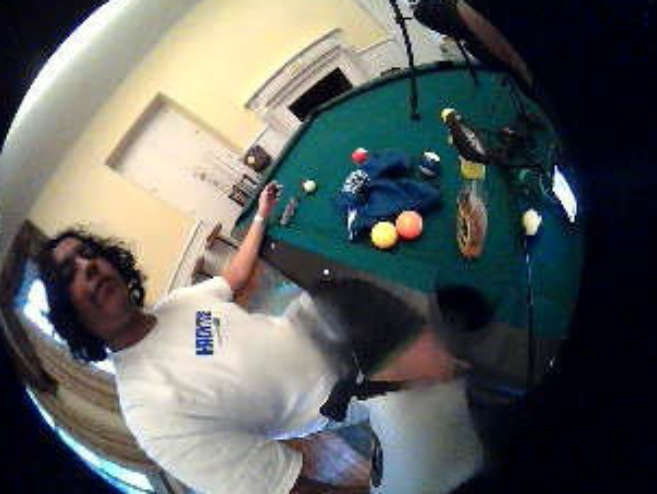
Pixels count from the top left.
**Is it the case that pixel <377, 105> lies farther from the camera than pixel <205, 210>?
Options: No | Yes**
No

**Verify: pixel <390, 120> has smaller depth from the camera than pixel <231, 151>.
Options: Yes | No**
Yes

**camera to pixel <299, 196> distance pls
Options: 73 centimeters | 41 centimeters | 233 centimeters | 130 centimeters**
73 centimeters

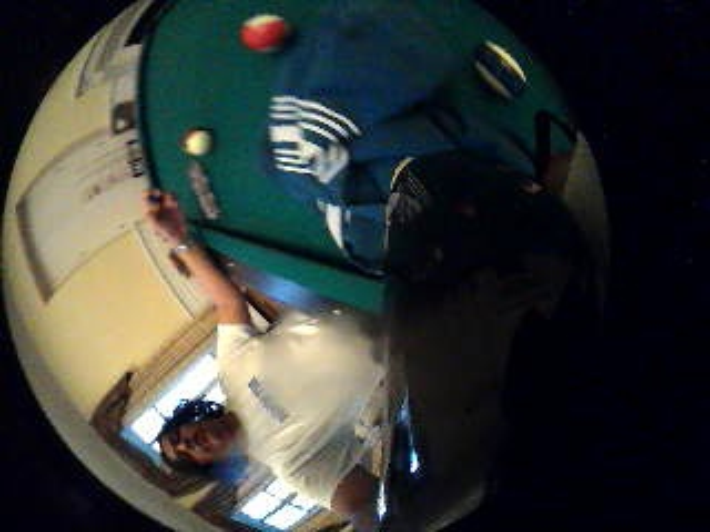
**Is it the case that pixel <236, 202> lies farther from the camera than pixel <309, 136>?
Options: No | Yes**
Yes

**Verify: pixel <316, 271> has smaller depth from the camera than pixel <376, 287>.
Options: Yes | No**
No

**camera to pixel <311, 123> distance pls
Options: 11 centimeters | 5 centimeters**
11 centimeters

